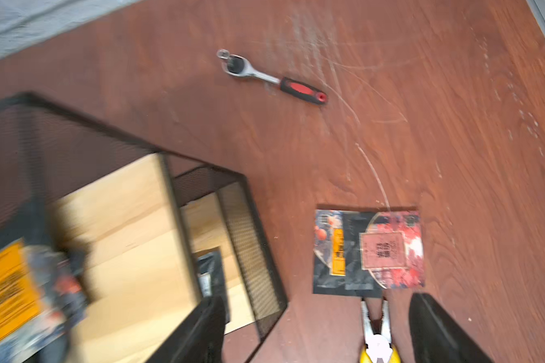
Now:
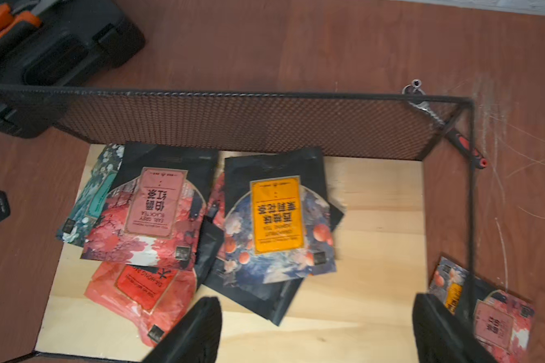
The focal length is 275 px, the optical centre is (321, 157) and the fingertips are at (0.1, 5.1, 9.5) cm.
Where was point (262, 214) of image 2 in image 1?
out of view
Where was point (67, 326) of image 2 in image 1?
out of view
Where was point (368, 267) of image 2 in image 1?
[132, 291]
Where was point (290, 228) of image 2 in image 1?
[24, 298]
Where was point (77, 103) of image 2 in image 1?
out of view
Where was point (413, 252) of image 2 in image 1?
[165, 254]
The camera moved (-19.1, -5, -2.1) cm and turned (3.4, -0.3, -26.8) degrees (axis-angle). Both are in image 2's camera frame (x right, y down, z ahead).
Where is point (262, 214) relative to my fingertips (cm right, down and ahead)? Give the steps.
In image 1: out of view, so can't triangulate
Depth ~ 20.3 cm
Right of the camera ~ -4.4 cm
Down from the camera ~ 3.9 cm
Offset = (right, down, depth) - fingertips = (-4.4, 3.9, 20.3) - (0.1, 5.1, 9.5) = (-4.5, -1.2, 10.8) cm
Between the fingers? no
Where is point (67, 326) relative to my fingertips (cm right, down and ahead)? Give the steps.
In image 1: out of view, so can't triangulate
Depth ~ 20.1 cm
Right of the camera ~ -18.6 cm
Down from the camera ~ 11.6 cm
Offset = (right, down, depth) - fingertips = (-18.6, 11.6, 20.1) - (0.1, 5.1, 9.5) = (-18.7, 6.5, 10.6) cm
Between the fingers? no
